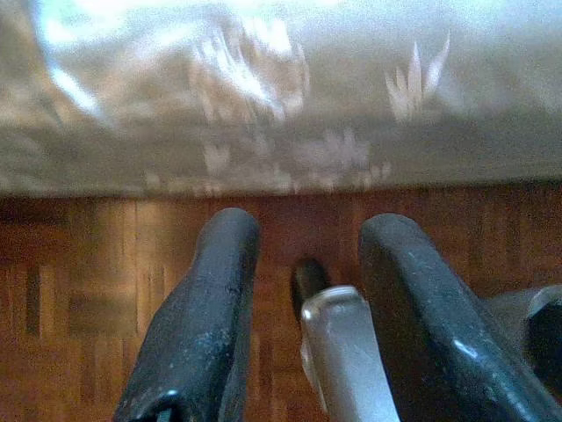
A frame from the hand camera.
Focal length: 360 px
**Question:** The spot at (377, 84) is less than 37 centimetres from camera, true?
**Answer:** Yep

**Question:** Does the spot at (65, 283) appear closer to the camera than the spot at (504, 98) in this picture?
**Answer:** Nope

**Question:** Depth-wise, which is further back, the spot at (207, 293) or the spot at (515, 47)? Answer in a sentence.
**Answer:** Between the spot at (207, 293) and the spot at (515, 47), the greater distance from the camera belongs to the spot at (515, 47).

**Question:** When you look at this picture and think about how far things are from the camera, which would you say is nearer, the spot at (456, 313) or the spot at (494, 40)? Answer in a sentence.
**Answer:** In this photo, of the spot at (456, 313) and the spot at (494, 40), the one closer to the camera is the spot at (456, 313).

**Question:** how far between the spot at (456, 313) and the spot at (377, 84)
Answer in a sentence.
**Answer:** As the crow flies, the spot at (456, 313) to the spot at (377, 84) is 22.7 centimetres.

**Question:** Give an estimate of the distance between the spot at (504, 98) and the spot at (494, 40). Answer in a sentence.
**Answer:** The straight-line distance between the spot at (504, 98) and the spot at (494, 40) is 4.5 centimetres.

